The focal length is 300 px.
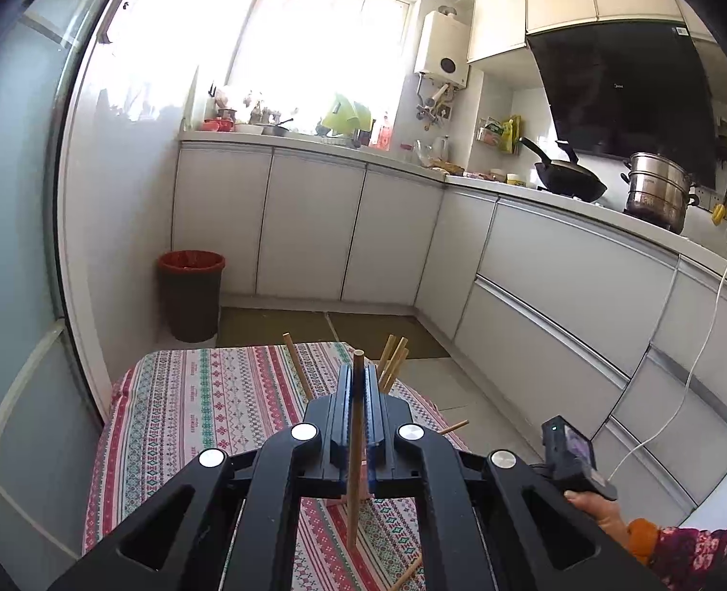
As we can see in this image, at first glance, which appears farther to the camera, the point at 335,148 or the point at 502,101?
the point at 502,101

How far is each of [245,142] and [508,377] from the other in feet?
4.341

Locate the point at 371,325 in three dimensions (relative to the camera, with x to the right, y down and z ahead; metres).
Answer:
(0.037, 0.145, 1.427)

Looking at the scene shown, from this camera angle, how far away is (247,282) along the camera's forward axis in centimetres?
124.9

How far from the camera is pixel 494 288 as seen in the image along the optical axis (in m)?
1.027

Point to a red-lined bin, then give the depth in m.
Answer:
(190, 295), 0.916 m

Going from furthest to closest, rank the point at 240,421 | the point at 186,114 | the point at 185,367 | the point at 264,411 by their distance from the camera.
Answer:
the point at 186,114 → the point at 185,367 → the point at 264,411 → the point at 240,421

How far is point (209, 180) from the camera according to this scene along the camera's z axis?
1.015m

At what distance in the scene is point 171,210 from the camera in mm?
1006

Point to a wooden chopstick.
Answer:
(356, 449)

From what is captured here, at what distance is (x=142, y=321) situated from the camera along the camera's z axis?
0.780 m

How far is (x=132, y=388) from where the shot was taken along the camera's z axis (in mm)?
398

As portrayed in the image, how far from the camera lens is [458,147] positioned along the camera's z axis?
1.644 meters

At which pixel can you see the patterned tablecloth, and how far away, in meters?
(206,411), 0.426 meters

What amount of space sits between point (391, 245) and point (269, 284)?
23.35 inches

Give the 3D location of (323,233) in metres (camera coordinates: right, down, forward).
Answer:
(-0.175, -0.270, 1.267)

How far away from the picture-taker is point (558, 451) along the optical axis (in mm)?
225

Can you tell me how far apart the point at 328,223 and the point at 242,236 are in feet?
1.227

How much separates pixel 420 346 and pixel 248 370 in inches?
36.95

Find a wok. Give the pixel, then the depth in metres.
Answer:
(569,178), 0.870 metres

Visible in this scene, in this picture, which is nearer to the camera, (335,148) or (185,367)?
(185,367)
